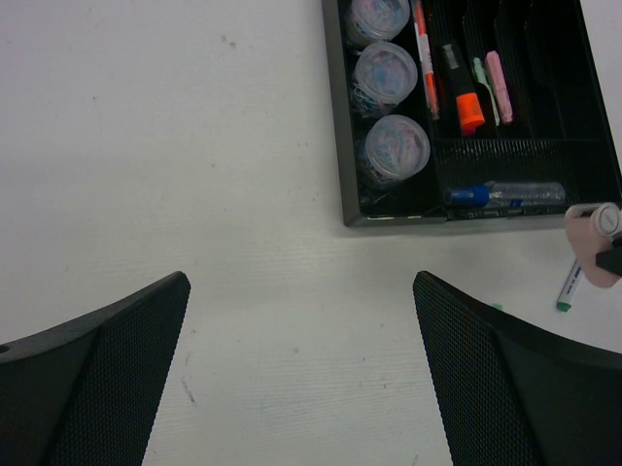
Question: what is distance of the surface at x=147, y=81 to the camera
[mm] Just the number.
Answer: 362

Question: what is distance of the pink marker at x=498, y=86 to the camera
[mm] Just the number.
Answer: 419

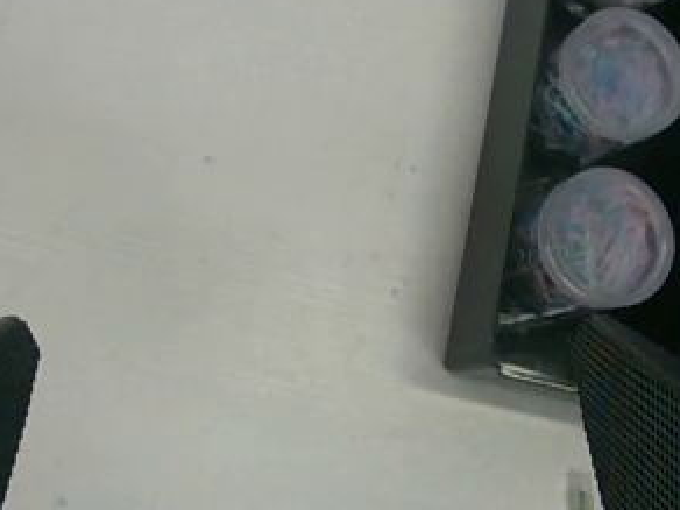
Question: what is distance of the tray at x=504, y=206 to the camera
[mm] Just the number.
Answer: 382

Question: what is distance of the surface at x=411, y=301 to the camera
[mm] Just the number.
Answer: 407

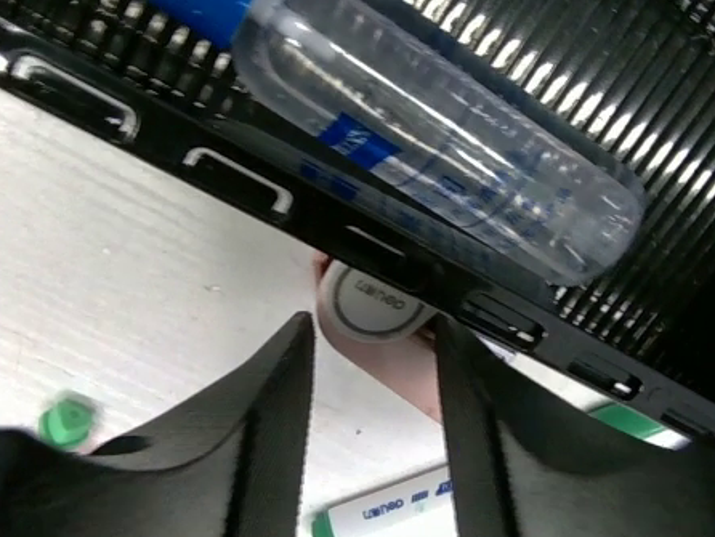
Question: what is distance of the pink marker at x=371, y=308 to the camera
[mm] Just the number.
Answer: 140

Question: what is distance of the green-ended pen at x=383, y=513 to the camera
[mm] Just the number.
Answer: 197

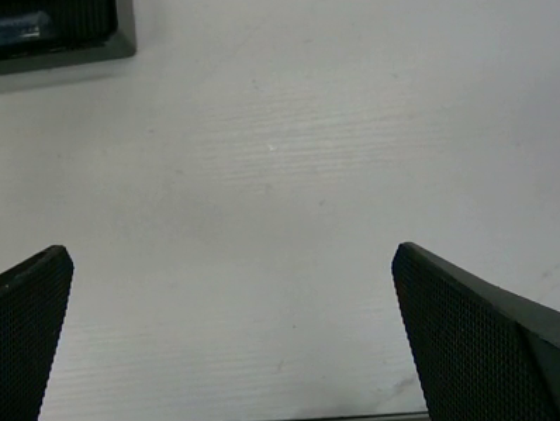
Question: what is distance of the surface at x=206, y=117 to the camera
[mm] Just the number.
Answer: 398

Question: what is distance of the surface at x=14, y=393 to the camera
[mm] Just the number.
Answer: 109

